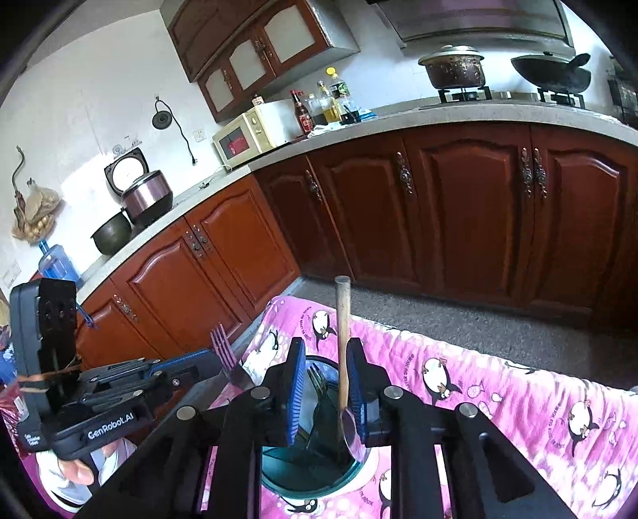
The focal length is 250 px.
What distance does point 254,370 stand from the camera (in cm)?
35.4

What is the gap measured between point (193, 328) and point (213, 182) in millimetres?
698

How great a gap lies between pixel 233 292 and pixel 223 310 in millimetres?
106

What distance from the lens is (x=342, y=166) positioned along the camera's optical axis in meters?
0.837

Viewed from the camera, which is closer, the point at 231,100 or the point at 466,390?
the point at 466,390

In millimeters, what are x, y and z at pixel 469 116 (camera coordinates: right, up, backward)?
(388, 440, -448)

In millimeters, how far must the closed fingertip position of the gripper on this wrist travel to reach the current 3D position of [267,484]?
141

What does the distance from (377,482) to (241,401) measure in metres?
0.241

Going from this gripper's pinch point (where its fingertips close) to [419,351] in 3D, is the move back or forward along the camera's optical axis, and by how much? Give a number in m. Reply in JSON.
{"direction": "forward", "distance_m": 0.140}

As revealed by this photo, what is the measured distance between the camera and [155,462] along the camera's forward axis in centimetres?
4.6

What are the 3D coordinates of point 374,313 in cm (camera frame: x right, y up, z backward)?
(25.1, -13.8, -114.7)

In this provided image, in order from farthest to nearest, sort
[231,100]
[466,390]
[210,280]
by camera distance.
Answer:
[231,100] > [210,280] > [466,390]

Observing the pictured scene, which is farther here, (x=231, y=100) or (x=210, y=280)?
(x=231, y=100)

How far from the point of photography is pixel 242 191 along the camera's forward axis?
3.681 ft

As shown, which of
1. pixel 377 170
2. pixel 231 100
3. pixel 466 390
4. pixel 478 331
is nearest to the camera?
pixel 466 390

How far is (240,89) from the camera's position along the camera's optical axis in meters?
1.088

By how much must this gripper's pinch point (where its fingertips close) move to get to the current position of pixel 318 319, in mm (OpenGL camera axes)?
(-6, -19, -251)

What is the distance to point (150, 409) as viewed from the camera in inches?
3.91

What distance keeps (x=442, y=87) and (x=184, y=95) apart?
5.335 ft

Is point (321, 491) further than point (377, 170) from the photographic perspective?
No

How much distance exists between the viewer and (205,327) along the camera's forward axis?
3.574 ft

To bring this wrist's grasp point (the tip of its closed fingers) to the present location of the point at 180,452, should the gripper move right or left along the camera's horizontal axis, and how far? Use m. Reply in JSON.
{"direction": "left", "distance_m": 0.043}

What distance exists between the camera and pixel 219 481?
0.141 ft

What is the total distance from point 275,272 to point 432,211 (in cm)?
90.2

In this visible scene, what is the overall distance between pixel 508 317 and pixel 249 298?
1.248 metres

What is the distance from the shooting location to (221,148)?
1.373m

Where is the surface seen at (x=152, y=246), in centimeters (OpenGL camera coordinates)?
(-71.0, 15.5, -84.6)
